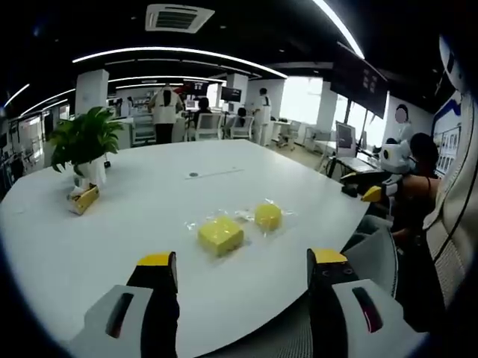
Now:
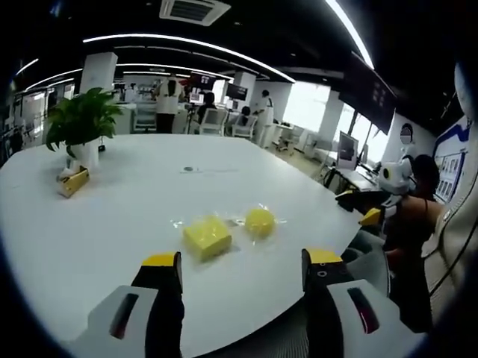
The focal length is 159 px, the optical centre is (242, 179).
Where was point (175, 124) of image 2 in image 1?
[175, 133]
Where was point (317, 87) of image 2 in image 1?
[309, 80]
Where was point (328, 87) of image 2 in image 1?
[321, 79]
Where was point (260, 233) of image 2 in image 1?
[270, 226]
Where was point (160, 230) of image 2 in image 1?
[175, 234]
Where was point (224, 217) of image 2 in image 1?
[234, 215]
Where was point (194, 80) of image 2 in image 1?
[188, 88]
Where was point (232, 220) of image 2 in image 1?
[242, 217]
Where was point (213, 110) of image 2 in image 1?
[207, 115]
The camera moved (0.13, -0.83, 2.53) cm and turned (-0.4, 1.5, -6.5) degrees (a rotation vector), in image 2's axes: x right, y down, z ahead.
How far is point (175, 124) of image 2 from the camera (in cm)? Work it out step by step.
In image 1: (175, 133)
Lens distortion: too large to triangulate
Depth: about 279.7 cm
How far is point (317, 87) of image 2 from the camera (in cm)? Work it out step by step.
In image 1: (309, 80)
Lens distortion: too large to triangulate
Depth: about 436.3 cm
